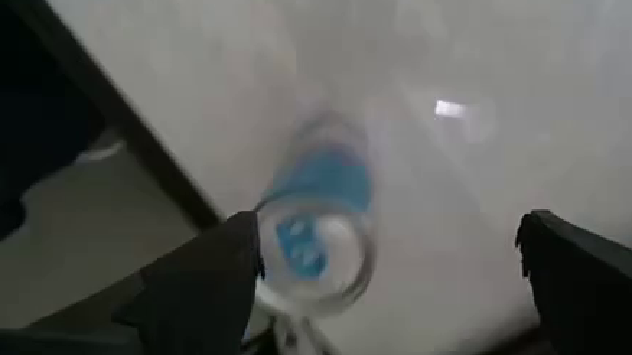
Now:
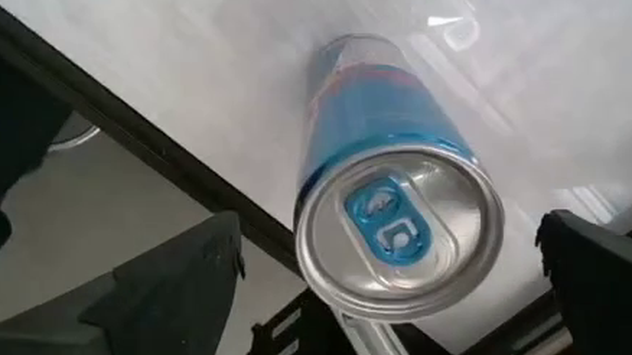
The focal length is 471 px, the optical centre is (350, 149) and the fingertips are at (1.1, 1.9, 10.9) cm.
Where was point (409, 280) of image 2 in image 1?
[309, 289]
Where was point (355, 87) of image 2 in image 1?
[317, 154]
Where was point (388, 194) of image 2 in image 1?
[304, 226]
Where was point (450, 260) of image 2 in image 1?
[338, 285]
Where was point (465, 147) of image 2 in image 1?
[370, 215]
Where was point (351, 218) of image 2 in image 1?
[279, 237]
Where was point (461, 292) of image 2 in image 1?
[341, 307]
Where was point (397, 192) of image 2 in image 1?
[310, 228]
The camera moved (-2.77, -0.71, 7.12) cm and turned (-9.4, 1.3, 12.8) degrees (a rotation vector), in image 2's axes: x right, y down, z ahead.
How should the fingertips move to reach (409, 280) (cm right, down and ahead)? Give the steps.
In image 1: (309, 289)
Lens distortion: small
With the camera's turn undone = (309, 289) rotated by (9.4, -1.3, -12.8) degrees = (322, 215)
Disparity in x = 322 − 409 = -87 px
Pixels from centre = 322 − 350 = -28 px
Depth = (focal length × move right − pixels from centre × move ahead) / disparity = (471 × (-2.77) − (-28) × 7.12) / (-87) = (-1304.67 − (-199.36)) / (-87) = -1105.31 / (-87) = 12.7 cm
Right of the camera = (x − centre x) × depth / focal length = (409 − 350) × 12.7 / 471 = 1.6 cm
Down from the camera = (y − centre y) × depth / focal length = (280 − 149) × 12.7 / 471 = 3.5 cm
From the fingertips = (right, down, depth) − fingertips = (1.6, 3.5, 12.7) − (1.1, 1.9, 10.9) = (0.5, 1.6, 1.8) cm
Between the fingers? no
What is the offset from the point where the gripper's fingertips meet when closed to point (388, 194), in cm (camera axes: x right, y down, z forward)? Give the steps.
In image 1: (304, 226)
Lens distortion: small
With the camera's turn undone = (304, 226) rotated by (9.4, -1.3, -12.8) degrees = (303, 158)
Disparity in x = 303 − 388 = -85 px
Pixels from centre = 303 − 350 = -47 px
Depth = (focal length × move right − pixels from centre × move ahead) / disparity = (471 × (-2.77) − (-47) × 7.12) / (-85) = (-1304.67 − (-334.64)) / (-85) = -970.03 / (-85) = 11.4 cm
Right of the camera = (x − centre x) × depth / focal length = (388 − 350) × 11.4 / 471 = 0.9 cm
Down from the camera = (y − centre y) × depth / focal length = (194 − 149) × 11.4 / 471 = 1.1 cm
From the fingertips = (right, down, depth) − fingertips = (0.9, 1.1, 11.4) − (1.1, 1.9, 10.9) = (-0.2, -0.8, 0.5) cm
Between the fingers? maybe
